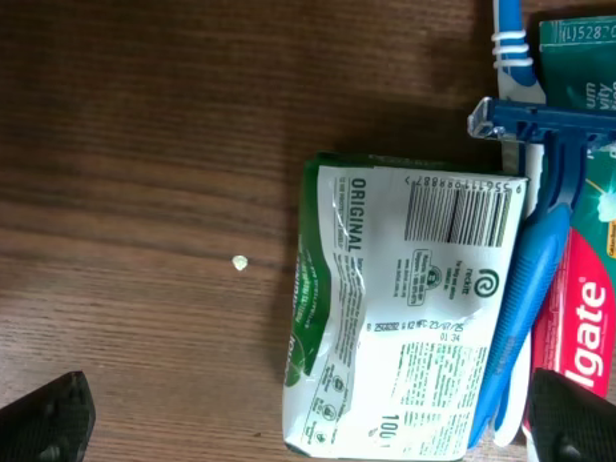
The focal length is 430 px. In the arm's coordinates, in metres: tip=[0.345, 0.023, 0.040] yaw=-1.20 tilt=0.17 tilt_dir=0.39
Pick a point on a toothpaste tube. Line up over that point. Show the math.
Toothpaste tube: pixel (606, 53)
Going straight down, the gripper lands at: (299, 328)
Offset right in the picture: about 0.081 m
Offset up in the picture: about 0.077 m
Picture right, in the arm's axes = (cos(yaw), sin(yaw)) = (cos(-1.20), sin(-1.20)) = (0.362, -0.932)
Picture up, in the arm's axes = (-sin(yaw), cos(yaw)) = (0.932, 0.362)
Move = offset right * picture right + offset up * picture up = 0.081 * (0.362, -0.932) + 0.077 * (0.932, 0.362) = (0.101, -0.048) m
Target = tip + move = (0.345, 0.023) + (0.101, -0.048) = (0.446, -0.025) m
Distance to move = sqrt(0.101^2 + (-0.048)^2) = 0.112 m
Lined up already (within 0.02 m)? 0.112 >= 0.02, so no
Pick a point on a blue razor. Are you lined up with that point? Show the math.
Blue razor: pixel (576, 132)
Going straight down, the gripper lands at: (299, 328)
Offset right in the picture: about 0.066 m
Offset up in the picture: about 0.057 m
Picture right, in the arm's axes = (cos(yaw), sin(yaw)) = (cos(-1.20), sin(-1.20)) = (0.362, -0.932)
Picture up, in the arm's axes = (-sin(yaw), cos(yaw)) = (0.932, 0.362)
Move = offset right * picture right + offset up * picture up = 0.066 * (0.362, -0.932) + 0.057 * (0.932, 0.362) = (0.077, -0.041) m
Target = tip + move = (0.345, 0.023) + (0.077, -0.041) = (0.422, -0.018) m
Distance to move = sqrt(0.077^2 + (-0.041)^2) = 0.087 m
Lined up (within 0.02 m)? 0.087 >= 0.02, so no
